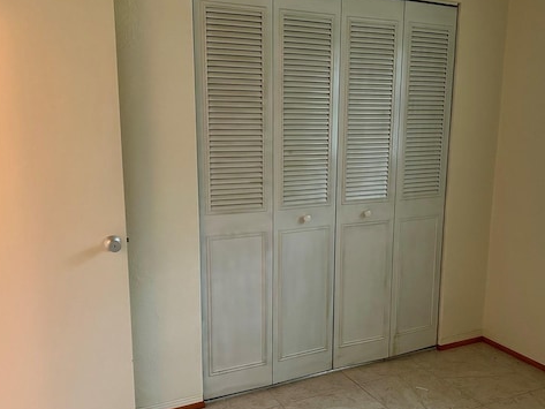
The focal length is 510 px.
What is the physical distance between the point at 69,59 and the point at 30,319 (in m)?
1.00

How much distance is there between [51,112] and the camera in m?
1.94

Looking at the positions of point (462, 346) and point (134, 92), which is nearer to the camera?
point (134, 92)

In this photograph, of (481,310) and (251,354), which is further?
(481,310)

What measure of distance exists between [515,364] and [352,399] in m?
1.11

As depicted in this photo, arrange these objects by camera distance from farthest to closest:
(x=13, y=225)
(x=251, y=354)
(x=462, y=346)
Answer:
(x=462, y=346), (x=251, y=354), (x=13, y=225)

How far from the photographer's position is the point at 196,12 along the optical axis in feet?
7.49

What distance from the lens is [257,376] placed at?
264cm

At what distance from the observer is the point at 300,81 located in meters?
2.52

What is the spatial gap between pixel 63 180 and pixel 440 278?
221 centimetres

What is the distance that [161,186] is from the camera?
89.7 inches

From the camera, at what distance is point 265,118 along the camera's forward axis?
246cm

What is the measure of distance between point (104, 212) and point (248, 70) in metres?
0.92

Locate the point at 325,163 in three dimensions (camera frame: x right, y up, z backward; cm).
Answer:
(28, 21, -263)

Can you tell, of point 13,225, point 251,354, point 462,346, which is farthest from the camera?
point 462,346

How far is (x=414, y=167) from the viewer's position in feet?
9.42

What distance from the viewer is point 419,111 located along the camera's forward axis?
2.83 m

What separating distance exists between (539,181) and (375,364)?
1424 mm

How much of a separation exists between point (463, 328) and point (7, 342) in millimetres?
2577

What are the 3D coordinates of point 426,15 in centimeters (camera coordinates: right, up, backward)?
(85, 103, -277)

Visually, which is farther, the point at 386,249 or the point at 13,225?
the point at 386,249

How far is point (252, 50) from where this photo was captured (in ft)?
7.84

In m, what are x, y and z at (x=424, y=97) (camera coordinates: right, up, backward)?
(0.86, 0.60, -2.83)
